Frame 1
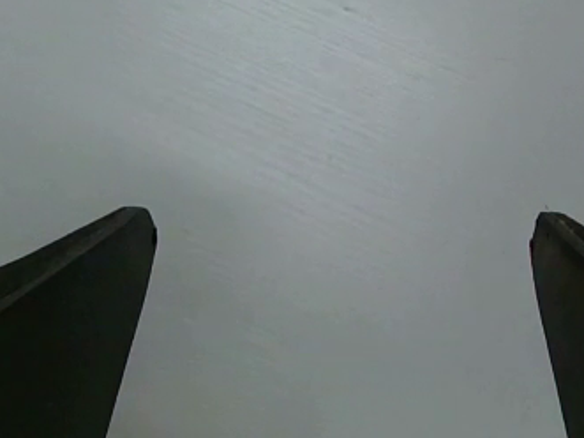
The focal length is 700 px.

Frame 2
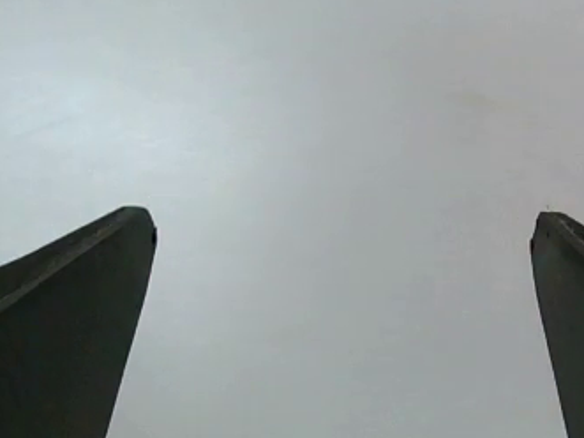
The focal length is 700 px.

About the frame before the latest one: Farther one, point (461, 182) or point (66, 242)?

point (461, 182)

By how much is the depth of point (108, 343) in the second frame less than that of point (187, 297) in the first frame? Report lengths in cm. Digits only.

24.6

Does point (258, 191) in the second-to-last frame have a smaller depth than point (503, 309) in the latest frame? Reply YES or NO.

YES

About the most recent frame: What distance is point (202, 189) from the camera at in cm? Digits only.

40.4

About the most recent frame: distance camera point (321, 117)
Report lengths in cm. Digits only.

44.1

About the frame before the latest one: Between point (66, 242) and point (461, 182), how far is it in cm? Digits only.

31.0

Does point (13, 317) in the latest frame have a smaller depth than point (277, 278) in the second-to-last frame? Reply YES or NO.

YES

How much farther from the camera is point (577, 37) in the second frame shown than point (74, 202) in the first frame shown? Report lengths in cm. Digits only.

18.1

